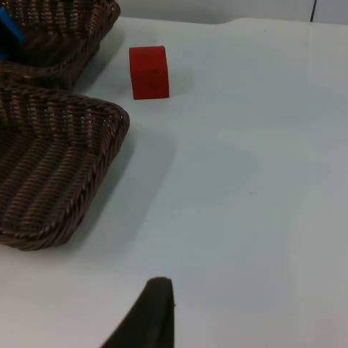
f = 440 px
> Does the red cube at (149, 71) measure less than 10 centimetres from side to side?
yes
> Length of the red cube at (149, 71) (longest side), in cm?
~7 centimetres
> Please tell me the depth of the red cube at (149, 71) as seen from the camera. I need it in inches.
~22 inches
